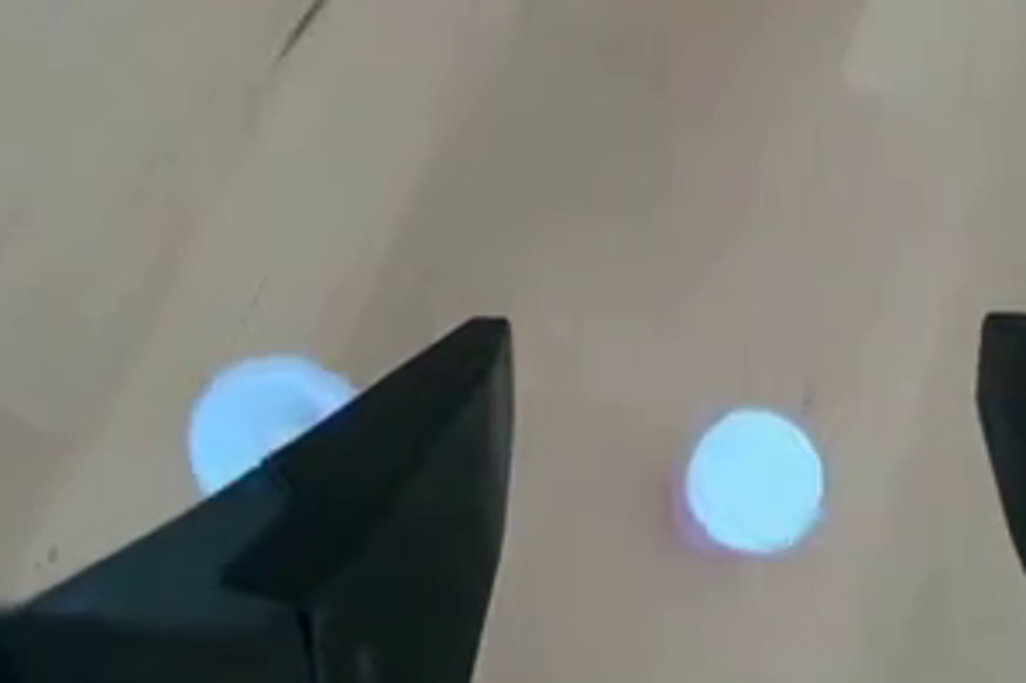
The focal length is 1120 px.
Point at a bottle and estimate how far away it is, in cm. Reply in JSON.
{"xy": [753, 482], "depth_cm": 21.3}
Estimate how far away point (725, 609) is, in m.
0.264
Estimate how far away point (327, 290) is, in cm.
28.4
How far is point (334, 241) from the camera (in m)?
0.289
